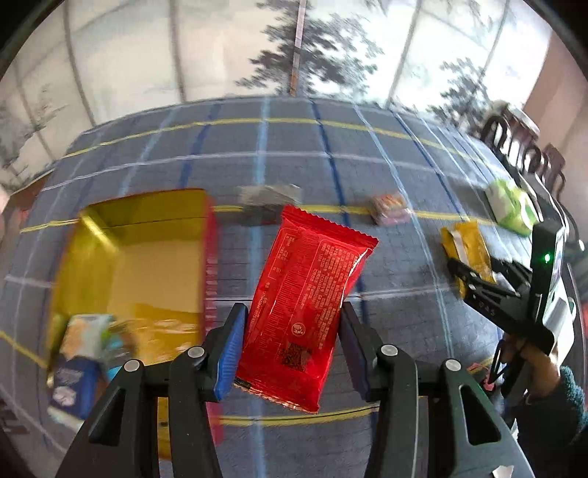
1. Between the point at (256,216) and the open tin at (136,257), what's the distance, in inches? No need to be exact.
Approximately 6 in.
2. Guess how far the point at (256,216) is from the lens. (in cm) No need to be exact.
Approximately 23 cm.
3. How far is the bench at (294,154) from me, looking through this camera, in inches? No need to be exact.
Approximately 12 in.
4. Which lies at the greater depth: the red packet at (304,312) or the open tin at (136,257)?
The open tin.
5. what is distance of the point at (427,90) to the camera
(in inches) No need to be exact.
Approximately 31 in.
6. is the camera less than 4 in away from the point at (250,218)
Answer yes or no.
No.
